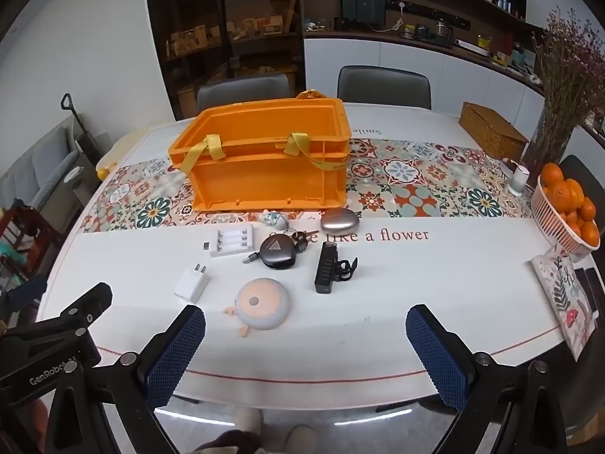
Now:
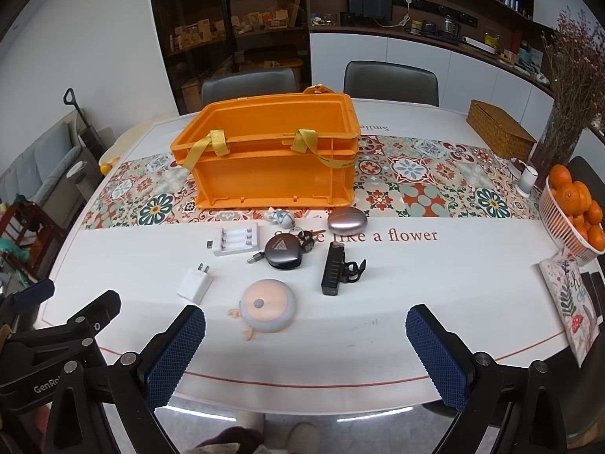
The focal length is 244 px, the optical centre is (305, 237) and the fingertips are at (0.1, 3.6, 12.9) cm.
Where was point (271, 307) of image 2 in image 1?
[265, 305]
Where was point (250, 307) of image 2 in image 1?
[245, 305]
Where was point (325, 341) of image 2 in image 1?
[319, 338]
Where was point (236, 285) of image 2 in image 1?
[232, 284]
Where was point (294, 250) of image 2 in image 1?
[288, 250]
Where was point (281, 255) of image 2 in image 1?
[275, 255]
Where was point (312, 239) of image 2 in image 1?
[305, 239]
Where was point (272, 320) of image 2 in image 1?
[267, 318]
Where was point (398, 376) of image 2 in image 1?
[390, 372]
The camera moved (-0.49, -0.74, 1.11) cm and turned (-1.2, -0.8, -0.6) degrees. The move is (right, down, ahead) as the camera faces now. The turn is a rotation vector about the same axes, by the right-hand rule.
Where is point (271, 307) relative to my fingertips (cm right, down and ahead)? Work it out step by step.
Same point in image 1: (265, 305)
Lens distortion: small
With the camera's turn undone = (265, 305) rotated by (1.2, 0.8, 0.6) degrees = (268, 299)
Disparity in y = 299 - 307 = -8 px, too small to triangulate
Estimated depth: about 28.2 cm
Right of the camera: about -4.1 cm
Down from the camera: about 8.4 cm
From the fingertips = (right, down, depth) - fingertips = (-4.1, 8.4, 28.2) - (0.1, 3.6, 12.9) = (-4.2, 4.8, 15.3) cm
Between the fingers? no
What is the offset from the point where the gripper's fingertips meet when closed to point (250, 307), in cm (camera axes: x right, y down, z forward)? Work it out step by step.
Same point in image 1: (245, 305)
Lens distortion: small
With the camera's turn undone = (245, 305) rotated by (1.2, 0.8, 0.6) degrees = (248, 299)
Disparity in y = 299 - 307 = -8 px, too small to triangulate
Estimated depth: about 28.4 cm
Right of the camera: about -6.8 cm
Down from the camera: about 8.5 cm
From the fingertips = (right, down, depth) - fingertips = (-6.8, 8.5, 28.4) - (0.1, 3.6, 12.9) = (-6.9, 4.9, 15.5) cm
Between the fingers? no
